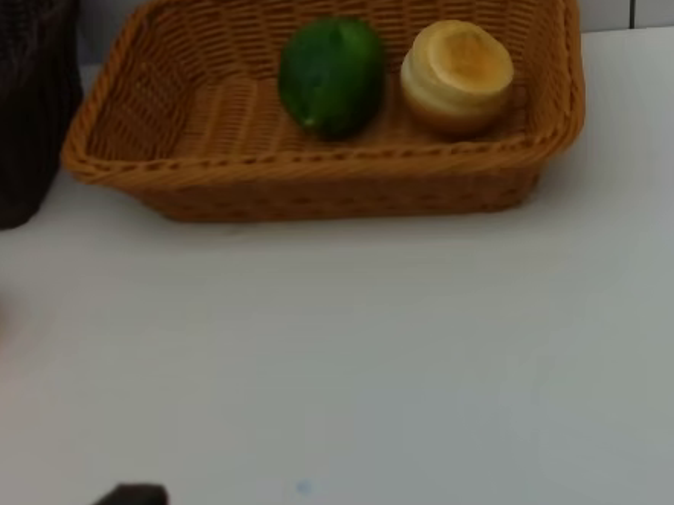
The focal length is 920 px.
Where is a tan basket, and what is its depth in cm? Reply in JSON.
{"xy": [182, 125], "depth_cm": 62.2}
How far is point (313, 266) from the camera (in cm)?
53.5
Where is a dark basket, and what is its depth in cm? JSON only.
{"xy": [22, 87], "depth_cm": 53.3}
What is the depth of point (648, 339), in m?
0.47
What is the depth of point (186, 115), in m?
0.63
